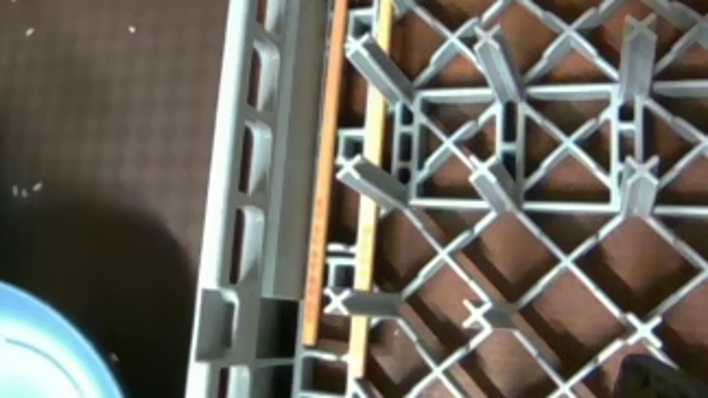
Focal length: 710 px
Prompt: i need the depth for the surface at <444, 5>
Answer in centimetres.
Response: 37.9cm

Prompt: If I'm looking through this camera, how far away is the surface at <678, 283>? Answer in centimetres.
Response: 32.7cm

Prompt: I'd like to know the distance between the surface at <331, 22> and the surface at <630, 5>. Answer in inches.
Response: 5.7in

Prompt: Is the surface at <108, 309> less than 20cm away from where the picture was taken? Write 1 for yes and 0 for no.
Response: 0

